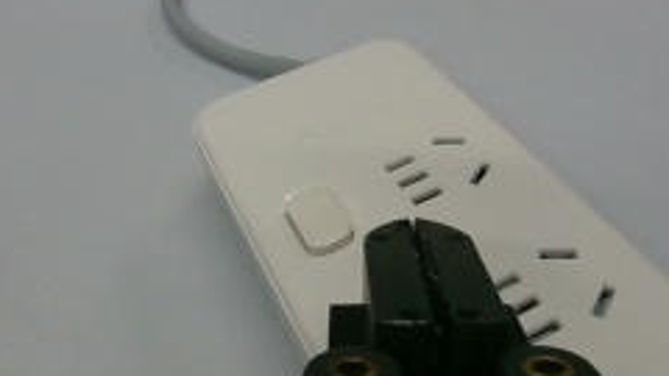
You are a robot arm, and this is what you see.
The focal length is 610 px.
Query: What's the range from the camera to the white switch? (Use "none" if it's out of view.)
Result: 136 mm.
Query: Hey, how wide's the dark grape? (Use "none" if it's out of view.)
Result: none
